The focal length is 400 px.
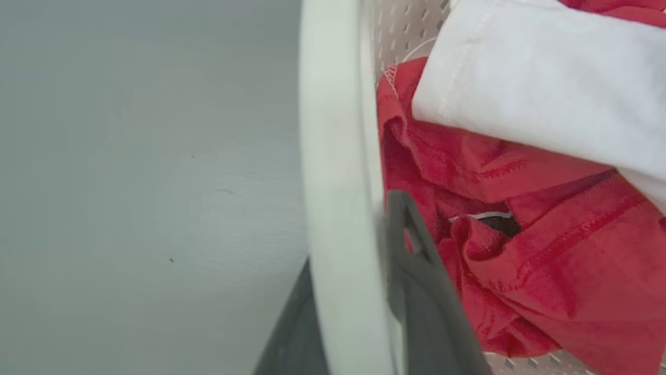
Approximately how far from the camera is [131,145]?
241 mm

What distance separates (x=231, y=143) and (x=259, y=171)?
0.93 inches

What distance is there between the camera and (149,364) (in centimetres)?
24.3

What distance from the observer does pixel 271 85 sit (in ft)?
0.801

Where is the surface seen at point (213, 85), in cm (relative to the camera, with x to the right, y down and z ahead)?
(-7.0, -6.0, 24.4)

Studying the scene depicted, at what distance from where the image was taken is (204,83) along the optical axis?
9.59 inches

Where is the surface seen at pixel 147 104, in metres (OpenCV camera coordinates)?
(-0.108, -0.048, 0.243)

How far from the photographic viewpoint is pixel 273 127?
24.3cm

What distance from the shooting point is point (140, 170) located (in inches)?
9.48

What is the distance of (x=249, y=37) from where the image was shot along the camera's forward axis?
0.801 ft

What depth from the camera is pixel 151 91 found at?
0.243 meters

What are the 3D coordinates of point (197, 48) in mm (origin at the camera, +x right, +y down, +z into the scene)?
(-80, -82, 244)

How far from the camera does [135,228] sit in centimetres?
24.1
